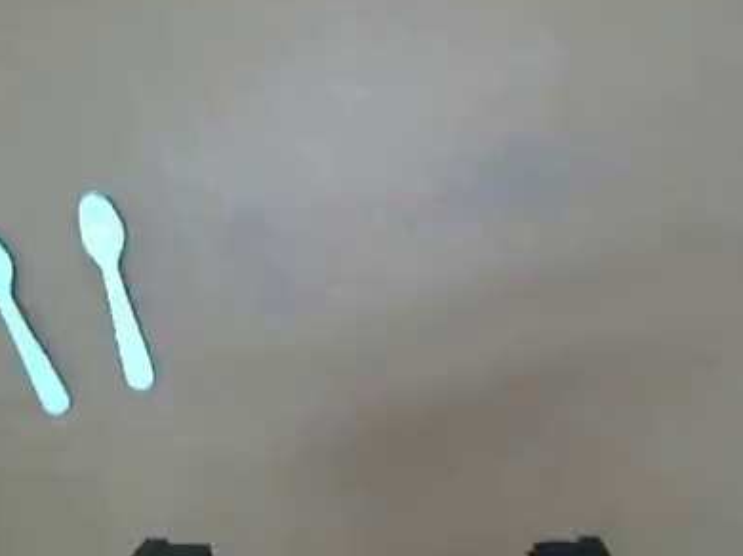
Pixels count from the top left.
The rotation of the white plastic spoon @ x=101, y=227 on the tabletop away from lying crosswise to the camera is 79 degrees.
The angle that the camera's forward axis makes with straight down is 6 degrees.
